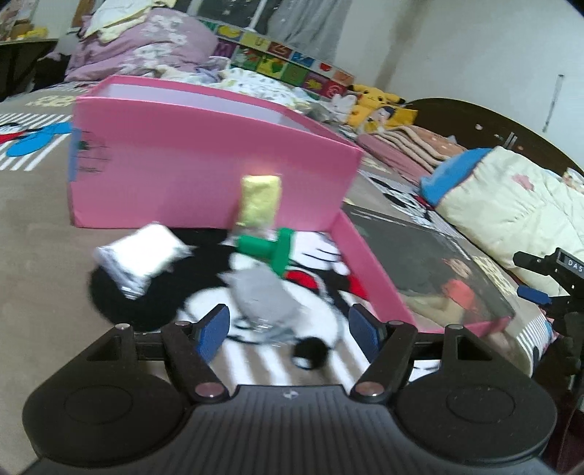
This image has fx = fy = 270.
> Okay, the purple floral quilt at (153, 48) versus the yellow plush toy at (376, 101): which one's closer to the camera?
The purple floral quilt
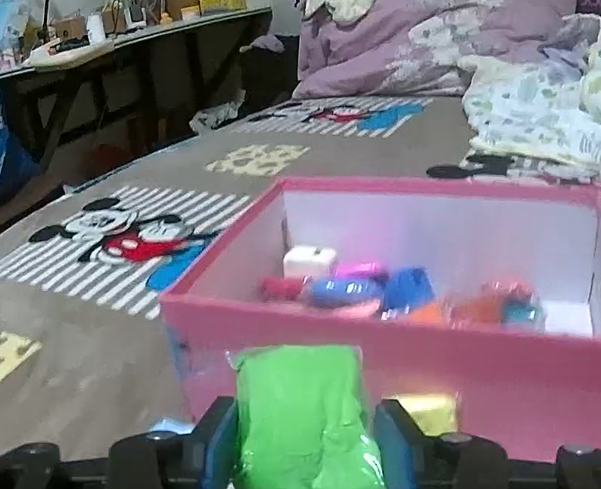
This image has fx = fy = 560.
> Okay, the bright green packet at (303, 422) versus the pink box at (401, 377): which one's closer to the camera?
The bright green packet
